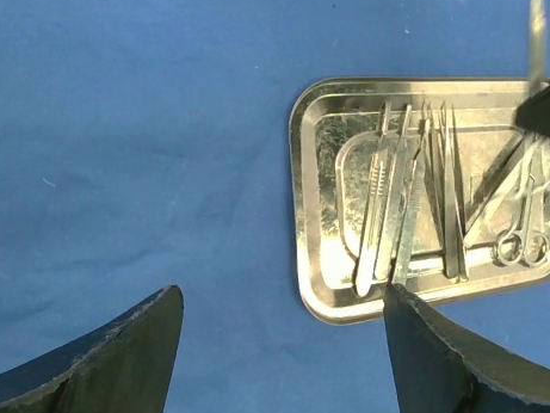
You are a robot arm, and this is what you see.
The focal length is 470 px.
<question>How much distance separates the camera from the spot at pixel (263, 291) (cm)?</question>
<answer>31 centimetres</answer>
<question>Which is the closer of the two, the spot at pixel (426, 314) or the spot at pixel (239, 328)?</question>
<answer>the spot at pixel (426, 314)</answer>
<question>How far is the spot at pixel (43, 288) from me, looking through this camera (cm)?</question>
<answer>27 centimetres</answer>
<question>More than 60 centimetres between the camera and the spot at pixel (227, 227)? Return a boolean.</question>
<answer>false</answer>
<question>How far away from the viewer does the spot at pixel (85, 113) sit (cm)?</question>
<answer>27 centimetres</answer>
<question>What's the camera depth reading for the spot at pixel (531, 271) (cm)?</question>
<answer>37 centimetres</answer>
